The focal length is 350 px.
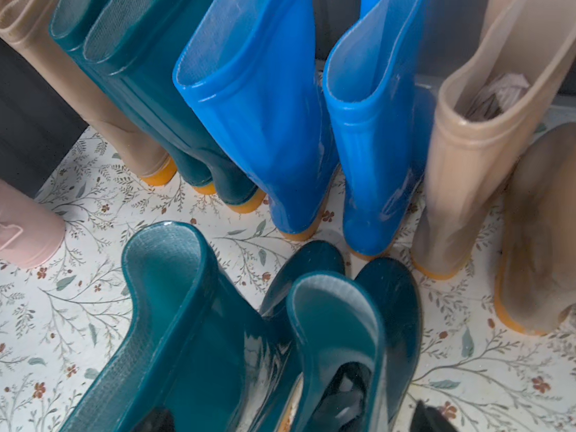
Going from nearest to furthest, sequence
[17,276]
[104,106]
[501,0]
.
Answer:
[501,0] < [104,106] < [17,276]

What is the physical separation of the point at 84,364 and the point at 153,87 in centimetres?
35.7

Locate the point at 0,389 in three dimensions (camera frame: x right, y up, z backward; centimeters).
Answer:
(-38.1, -21.5, -46.4)

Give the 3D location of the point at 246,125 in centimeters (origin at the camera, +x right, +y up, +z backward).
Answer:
(-3.0, 6.0, -25.5)

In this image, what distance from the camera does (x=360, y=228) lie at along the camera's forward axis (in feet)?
1.187

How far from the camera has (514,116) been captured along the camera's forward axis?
0.522ft

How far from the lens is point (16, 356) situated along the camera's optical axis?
1.582 feet

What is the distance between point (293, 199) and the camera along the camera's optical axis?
1.165ft

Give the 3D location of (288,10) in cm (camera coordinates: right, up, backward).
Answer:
(0.1, 14.2, -26.4)

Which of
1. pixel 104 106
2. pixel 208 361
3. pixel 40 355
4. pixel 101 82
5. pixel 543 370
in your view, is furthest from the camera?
pixel 40 355

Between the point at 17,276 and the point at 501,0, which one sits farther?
the point at 17,276

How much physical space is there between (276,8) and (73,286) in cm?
46.3

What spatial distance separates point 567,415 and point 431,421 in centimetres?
34.3

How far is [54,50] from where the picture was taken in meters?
0.350

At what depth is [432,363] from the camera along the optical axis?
0.357 meters

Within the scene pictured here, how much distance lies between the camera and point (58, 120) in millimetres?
669

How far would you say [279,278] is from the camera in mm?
397

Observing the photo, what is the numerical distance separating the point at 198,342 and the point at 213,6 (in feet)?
0.701

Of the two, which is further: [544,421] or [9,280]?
[9,280]

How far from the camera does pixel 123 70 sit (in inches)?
10.66

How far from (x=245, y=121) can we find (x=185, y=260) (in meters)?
0.118

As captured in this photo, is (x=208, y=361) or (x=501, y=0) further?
(x=501, y=0)

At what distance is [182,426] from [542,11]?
0.284 m
